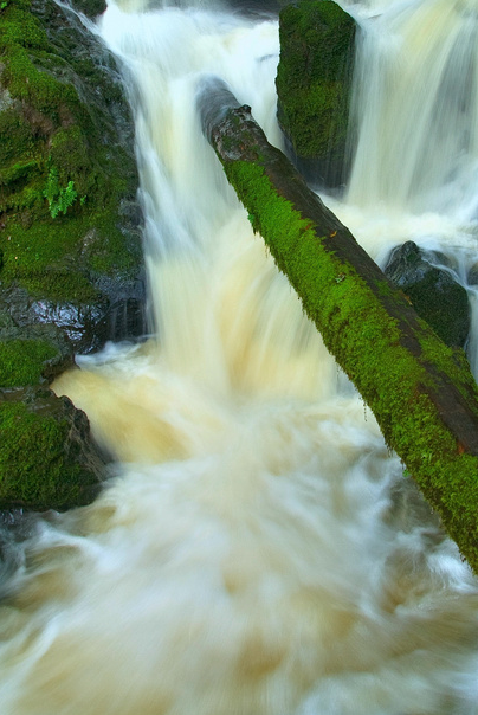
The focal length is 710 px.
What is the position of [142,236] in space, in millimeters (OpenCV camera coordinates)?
(-869, -1106, 6343)

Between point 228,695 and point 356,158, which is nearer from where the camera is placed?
point 228,695

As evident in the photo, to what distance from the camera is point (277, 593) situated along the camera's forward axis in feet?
13.0

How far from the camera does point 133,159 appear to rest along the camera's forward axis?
677 cm

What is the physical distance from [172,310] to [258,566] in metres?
2.65

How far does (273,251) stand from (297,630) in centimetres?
230

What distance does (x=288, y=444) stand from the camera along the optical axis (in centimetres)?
523

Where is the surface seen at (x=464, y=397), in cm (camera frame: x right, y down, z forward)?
(101, 17, 318)

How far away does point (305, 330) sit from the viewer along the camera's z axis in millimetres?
5945

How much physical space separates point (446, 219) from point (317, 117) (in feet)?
5.57

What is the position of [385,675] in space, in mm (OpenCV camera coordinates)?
(677, 1430, 3481)

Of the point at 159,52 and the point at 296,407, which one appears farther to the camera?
the point at 159,52

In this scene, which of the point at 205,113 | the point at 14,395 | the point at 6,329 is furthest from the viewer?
the point at 205,113

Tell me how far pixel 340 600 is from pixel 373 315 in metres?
1.51

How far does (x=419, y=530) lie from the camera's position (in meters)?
4.39

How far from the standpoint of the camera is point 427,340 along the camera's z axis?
351cm

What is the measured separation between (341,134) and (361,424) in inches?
133

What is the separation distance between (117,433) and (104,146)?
2908 millimetres

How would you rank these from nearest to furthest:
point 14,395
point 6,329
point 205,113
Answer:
point 14,395 → point 6,329 → point 205,113

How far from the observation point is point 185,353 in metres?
6.00

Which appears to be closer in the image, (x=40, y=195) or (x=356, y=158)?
(x=40, y=195)

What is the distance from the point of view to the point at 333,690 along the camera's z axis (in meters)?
3.39

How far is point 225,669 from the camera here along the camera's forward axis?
3529 mm
